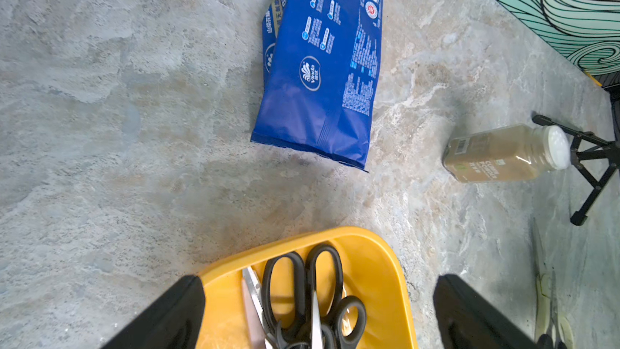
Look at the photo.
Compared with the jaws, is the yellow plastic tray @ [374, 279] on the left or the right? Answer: right
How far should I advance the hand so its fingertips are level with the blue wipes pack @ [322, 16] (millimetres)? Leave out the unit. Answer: 180
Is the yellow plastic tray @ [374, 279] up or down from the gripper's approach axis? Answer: down
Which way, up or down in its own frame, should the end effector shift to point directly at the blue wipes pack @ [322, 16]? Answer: up
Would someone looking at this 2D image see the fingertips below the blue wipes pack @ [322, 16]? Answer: yes
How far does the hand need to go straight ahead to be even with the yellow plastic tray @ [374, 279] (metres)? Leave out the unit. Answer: 0.070
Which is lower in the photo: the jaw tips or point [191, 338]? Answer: point [191, 338]
